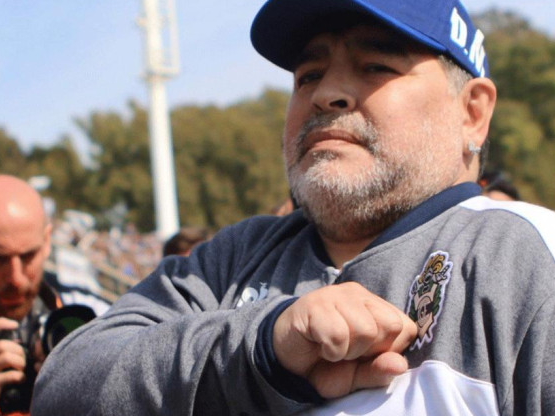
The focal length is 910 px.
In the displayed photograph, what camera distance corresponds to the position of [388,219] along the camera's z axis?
1780 mm

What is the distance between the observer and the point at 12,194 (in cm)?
292

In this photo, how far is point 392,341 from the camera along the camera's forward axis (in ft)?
4.58

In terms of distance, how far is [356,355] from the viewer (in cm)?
136

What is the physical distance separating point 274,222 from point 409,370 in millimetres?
653

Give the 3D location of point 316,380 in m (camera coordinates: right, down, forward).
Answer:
(0.06, 0.27, 1.42)

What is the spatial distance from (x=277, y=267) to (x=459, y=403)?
55 cm

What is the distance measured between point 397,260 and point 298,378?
0.30 metres

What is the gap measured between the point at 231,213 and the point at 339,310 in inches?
2017

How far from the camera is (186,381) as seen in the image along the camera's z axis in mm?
1456

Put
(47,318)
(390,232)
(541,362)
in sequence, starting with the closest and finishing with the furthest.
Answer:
(541,362)
(390,232)
(47,318)

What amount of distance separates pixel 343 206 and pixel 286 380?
454 millimetres

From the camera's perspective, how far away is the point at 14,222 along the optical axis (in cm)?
283

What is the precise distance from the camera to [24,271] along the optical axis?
2838 mm

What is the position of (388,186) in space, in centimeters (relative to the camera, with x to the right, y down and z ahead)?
(21, -4, 172)

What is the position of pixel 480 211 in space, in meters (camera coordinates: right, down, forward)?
(0.36, 0.01, 1.63)

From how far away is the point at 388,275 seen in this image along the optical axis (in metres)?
1.56

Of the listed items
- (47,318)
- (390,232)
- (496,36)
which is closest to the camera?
(390,232)

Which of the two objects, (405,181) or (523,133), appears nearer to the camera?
(405,181)

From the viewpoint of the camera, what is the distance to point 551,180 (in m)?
50.1

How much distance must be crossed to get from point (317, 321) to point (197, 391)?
273 millimetres

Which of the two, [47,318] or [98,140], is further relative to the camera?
[98,140]

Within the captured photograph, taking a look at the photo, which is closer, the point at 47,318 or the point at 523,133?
the point at 47,318
